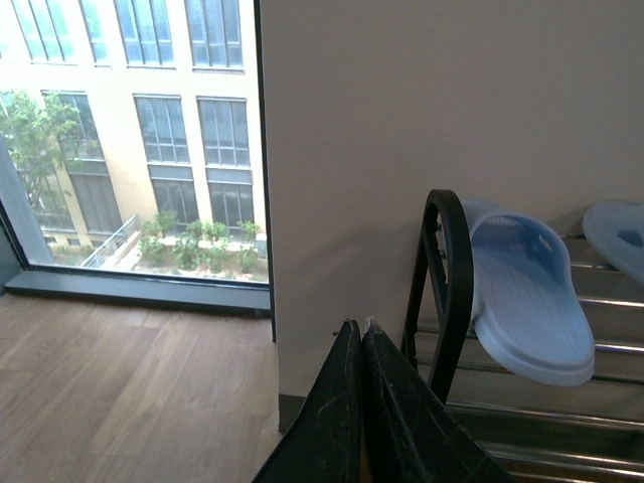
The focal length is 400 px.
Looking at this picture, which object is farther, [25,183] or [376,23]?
[25,183]

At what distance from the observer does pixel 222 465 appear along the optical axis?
0.731 metres

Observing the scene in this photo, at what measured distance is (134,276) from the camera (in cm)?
115.4

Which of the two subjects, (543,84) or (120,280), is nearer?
(543,84)

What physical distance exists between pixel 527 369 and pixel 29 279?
128.3cm

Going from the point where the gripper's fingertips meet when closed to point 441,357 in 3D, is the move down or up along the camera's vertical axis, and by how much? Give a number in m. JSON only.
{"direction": "down", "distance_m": 0.068}

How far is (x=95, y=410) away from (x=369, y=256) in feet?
2.253

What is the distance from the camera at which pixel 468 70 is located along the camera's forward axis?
401 mm

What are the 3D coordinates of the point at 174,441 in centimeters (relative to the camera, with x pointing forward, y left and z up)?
(76.9, 28.2, -37.6)

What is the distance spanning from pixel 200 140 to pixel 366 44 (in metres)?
0.613

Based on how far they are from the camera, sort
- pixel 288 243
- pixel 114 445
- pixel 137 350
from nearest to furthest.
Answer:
1. pixel 288 243
2. pixel 114 445
3. pixel 137 350

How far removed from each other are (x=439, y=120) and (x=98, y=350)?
3.029 ft

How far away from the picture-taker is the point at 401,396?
0.229 feet

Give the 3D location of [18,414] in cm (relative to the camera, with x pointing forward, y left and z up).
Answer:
(81.2, 61.6, -34.2)

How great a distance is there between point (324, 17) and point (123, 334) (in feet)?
2.959

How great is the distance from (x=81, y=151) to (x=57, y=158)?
0.243ft

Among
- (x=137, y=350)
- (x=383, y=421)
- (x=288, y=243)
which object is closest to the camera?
(x=383, y=421)

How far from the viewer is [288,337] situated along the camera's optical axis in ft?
2.078

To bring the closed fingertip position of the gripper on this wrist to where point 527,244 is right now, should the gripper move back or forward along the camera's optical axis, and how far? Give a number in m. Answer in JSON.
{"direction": "forward", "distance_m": 0.287}

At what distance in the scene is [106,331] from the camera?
1004 mm

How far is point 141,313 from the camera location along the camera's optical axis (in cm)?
106.4

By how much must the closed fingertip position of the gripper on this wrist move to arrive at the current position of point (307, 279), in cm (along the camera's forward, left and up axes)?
(46.2, 2.8, -2.4)

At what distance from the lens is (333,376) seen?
75 mm

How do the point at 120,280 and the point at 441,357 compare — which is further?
the point at 120,280

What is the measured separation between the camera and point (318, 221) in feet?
1.680

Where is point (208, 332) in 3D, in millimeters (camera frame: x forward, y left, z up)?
(1008, 281, -216)

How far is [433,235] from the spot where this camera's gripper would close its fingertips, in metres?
0.341
